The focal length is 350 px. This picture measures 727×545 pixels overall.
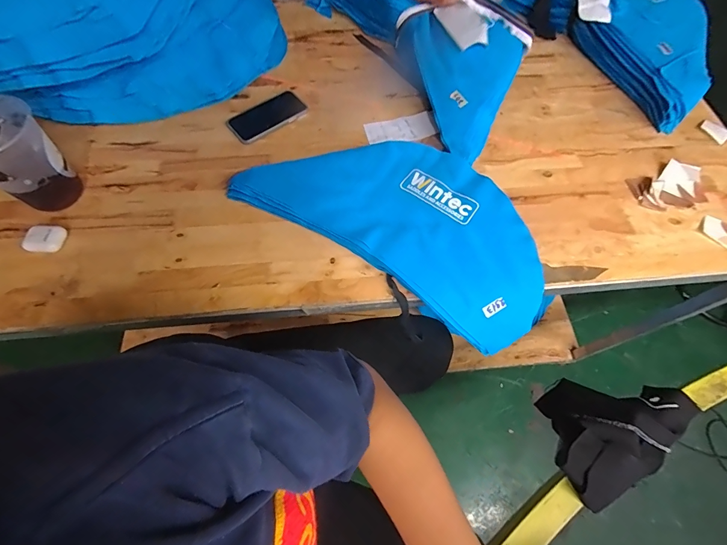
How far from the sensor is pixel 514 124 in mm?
685

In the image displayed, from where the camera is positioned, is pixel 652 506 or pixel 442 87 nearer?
pixel 442 87

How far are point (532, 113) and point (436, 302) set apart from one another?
0.473 meters

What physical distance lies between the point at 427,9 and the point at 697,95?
20.58 inches

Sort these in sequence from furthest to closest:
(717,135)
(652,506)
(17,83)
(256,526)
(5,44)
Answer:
(652,506) > (717,135) > (17,83) > (5,44) > (256,526)

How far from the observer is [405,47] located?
0.719 meters

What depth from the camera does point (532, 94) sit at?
0.732m

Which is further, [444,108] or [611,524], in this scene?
[611,524]

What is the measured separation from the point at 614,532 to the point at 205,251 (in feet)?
4.604

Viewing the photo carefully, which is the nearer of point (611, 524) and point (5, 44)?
point (5, 44)

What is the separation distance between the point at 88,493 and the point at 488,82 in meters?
0.682

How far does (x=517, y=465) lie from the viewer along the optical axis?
3.693 ft

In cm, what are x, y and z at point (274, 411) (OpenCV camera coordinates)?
(-5.6, 8.8, 22.2)

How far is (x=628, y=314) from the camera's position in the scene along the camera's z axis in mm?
1318

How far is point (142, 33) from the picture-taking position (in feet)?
1.710

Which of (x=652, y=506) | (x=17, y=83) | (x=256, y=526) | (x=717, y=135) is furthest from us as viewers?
(x=652, y=506)

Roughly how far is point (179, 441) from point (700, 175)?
878 millimetres

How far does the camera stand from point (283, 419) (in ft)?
0.751

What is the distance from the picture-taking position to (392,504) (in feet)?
0.961

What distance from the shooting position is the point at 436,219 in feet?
1.780

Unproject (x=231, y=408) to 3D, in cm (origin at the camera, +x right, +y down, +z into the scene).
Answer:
(-7.2, 7.4, 19.2)

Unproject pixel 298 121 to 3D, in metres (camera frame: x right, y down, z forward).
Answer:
(-0.124, -0.288, 0.673)

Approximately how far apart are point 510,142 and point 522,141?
0.025m
